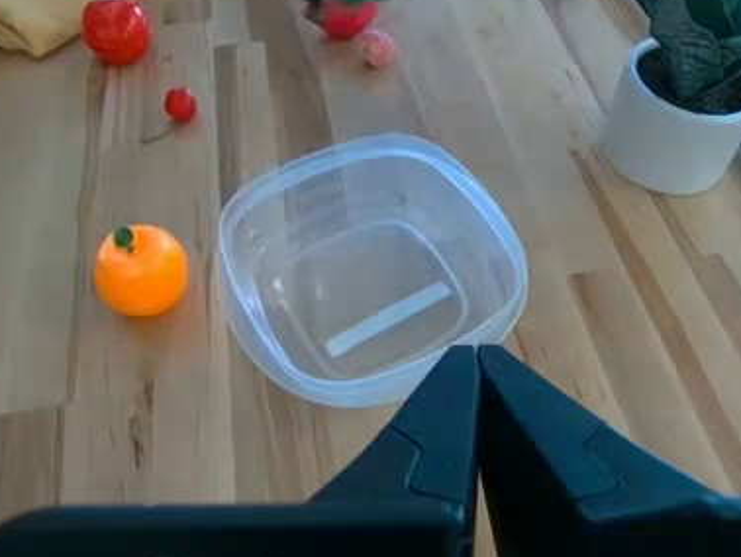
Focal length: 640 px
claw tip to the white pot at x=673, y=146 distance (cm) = 39.6
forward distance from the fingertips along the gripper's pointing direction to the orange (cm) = 25.4
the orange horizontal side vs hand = left
